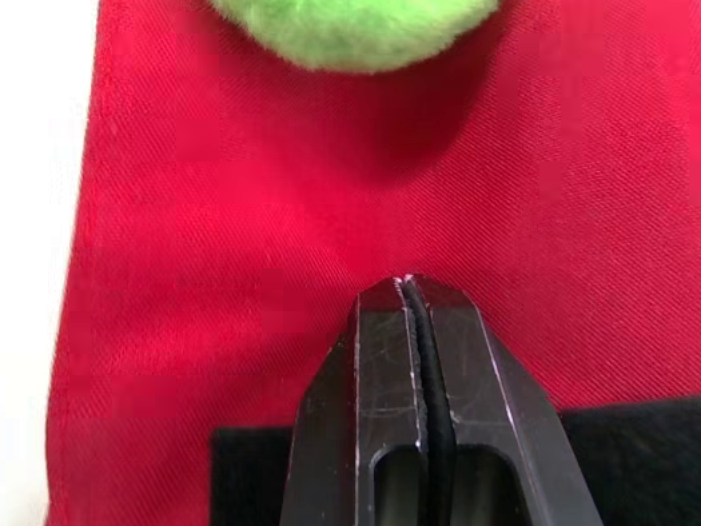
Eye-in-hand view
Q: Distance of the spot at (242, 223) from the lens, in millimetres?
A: 96
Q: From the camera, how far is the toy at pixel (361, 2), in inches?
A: 3.3
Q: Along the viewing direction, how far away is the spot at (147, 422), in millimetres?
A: 86
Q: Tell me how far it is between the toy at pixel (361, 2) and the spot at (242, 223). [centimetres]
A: 4.3
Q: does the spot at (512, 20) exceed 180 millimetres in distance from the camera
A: No.
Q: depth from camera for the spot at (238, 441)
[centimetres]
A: 8.4
